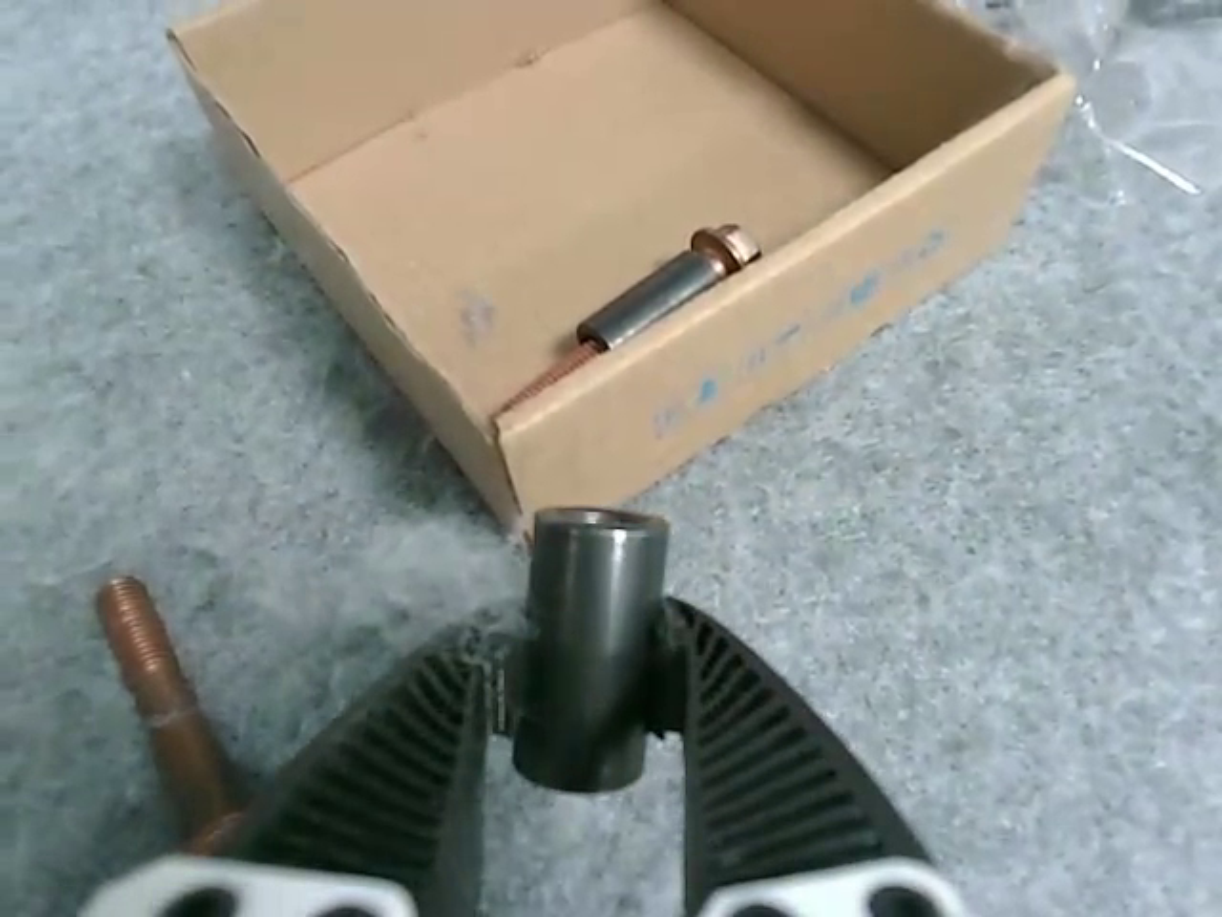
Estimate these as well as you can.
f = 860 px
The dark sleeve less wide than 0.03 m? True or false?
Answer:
True
